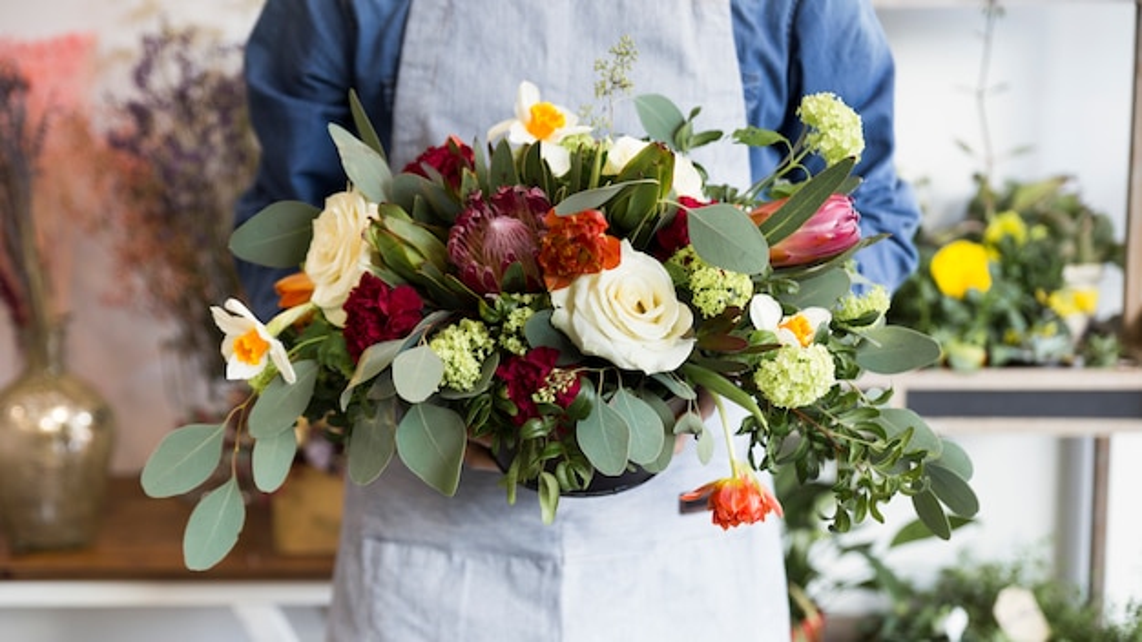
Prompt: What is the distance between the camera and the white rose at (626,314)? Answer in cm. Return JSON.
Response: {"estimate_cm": 118.6}

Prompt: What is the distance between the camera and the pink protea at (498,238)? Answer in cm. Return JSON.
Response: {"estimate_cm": 120.4}

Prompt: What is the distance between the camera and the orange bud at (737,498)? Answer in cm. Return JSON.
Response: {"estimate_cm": 121.3}

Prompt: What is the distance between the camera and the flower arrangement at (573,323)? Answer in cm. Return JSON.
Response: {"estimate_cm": 120.2}

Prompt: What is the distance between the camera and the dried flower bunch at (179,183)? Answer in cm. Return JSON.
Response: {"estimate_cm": 219.2}

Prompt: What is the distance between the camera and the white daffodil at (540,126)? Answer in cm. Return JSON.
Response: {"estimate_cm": 129.4}

